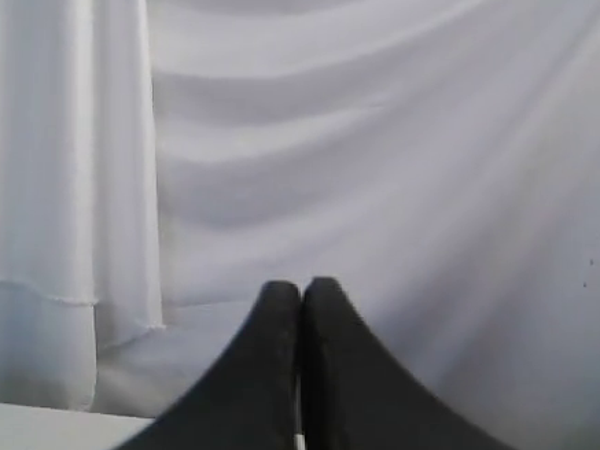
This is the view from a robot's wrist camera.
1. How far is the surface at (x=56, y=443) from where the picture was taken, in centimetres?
67.0 cm
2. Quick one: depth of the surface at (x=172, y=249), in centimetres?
93.0 cm
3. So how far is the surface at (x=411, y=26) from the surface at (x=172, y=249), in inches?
17.1 in
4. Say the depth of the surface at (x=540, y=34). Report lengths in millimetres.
851 mm
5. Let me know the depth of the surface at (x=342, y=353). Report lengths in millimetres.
91 mm
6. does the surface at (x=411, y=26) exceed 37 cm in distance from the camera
yes
